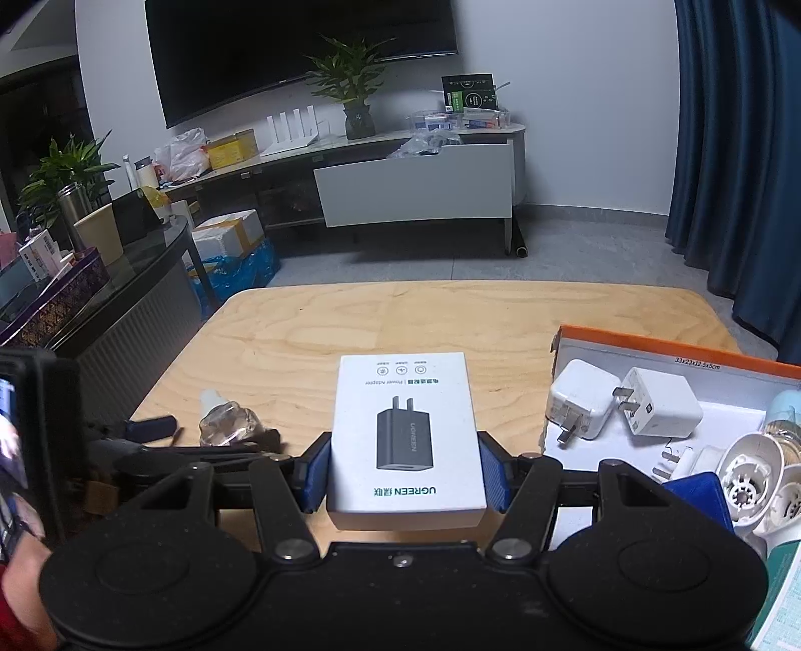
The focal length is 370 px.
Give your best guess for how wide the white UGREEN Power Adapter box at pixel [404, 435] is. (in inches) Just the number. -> 2.0
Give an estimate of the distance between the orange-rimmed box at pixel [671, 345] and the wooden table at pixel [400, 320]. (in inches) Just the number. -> 9.6
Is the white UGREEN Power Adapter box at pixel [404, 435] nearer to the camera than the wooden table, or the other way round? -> white UGREEN Power Adapter box
